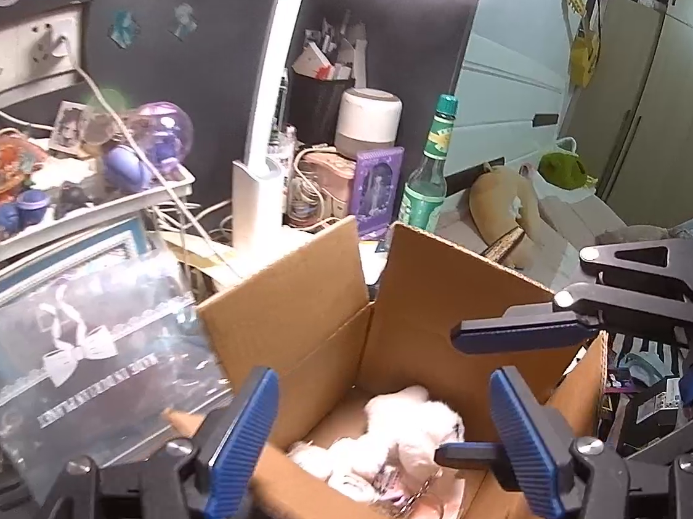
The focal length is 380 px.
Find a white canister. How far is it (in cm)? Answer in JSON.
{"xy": [368, 120], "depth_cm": 49.7}
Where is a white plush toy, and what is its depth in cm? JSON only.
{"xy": [417, 422], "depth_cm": 25.5}
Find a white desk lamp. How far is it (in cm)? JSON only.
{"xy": [266, 98], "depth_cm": 35.0}
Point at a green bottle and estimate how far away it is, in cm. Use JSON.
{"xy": [429, 170], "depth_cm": 42.7}
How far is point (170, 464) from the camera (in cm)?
6.7
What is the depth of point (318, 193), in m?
0.529
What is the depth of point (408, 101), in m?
0.533
